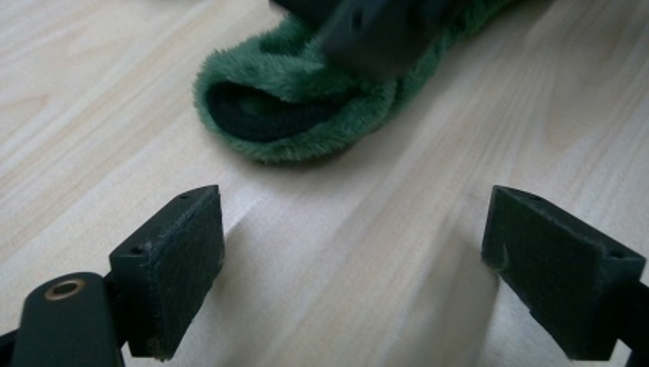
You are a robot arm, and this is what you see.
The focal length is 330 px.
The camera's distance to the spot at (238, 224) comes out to 10.7cm.
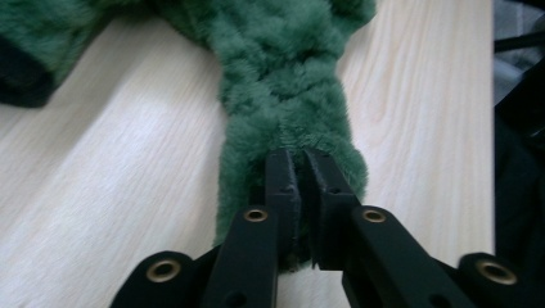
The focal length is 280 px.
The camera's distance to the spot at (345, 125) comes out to 11.0cm.
